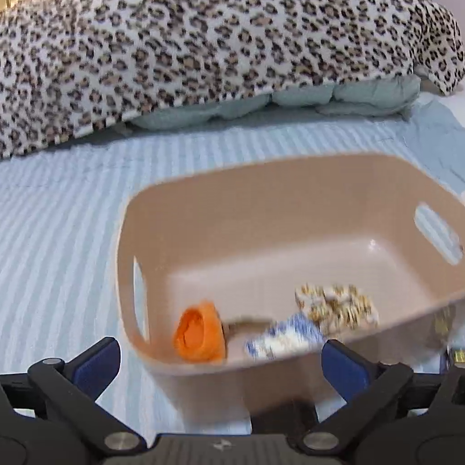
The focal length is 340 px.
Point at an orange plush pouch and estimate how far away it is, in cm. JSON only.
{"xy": [200, 332], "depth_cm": 29.8}
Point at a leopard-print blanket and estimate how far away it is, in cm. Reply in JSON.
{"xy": [104, 46], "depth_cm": 49.7}
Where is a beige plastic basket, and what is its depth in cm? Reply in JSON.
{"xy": [238, 236], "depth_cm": 36.4}
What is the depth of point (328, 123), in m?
0.642
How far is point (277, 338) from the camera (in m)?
0.282
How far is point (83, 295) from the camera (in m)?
0.345
